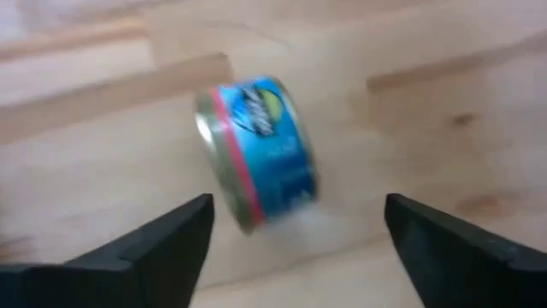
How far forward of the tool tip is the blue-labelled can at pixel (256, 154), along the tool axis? ~1.9 centimeters.
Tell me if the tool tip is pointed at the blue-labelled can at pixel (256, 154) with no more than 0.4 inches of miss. No.
